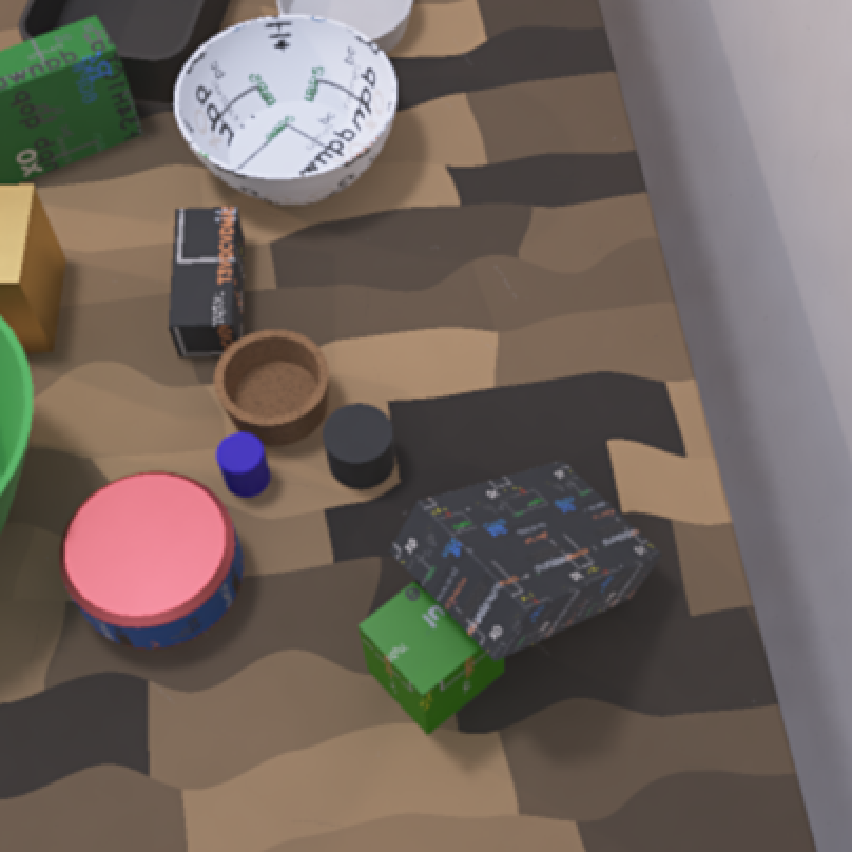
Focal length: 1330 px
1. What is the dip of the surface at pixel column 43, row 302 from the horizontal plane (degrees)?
90
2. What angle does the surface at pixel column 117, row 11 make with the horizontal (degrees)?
0
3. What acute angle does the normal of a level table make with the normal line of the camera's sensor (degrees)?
32
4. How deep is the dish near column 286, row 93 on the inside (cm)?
4.6
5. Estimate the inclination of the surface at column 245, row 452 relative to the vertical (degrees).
90
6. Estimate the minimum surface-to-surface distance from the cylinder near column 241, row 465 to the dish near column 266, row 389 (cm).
0.6
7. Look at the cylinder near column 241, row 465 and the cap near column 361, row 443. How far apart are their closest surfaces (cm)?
3.1
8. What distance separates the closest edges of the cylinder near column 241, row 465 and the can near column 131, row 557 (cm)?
1.4
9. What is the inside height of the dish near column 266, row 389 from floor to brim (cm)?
2.0
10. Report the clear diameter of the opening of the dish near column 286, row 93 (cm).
12.3
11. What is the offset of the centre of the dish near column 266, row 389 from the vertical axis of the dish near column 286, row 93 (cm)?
18.0
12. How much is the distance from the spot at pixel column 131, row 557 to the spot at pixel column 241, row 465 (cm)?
7.4
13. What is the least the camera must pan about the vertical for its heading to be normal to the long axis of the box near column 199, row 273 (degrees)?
88
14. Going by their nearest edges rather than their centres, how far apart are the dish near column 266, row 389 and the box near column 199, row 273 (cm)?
0.9
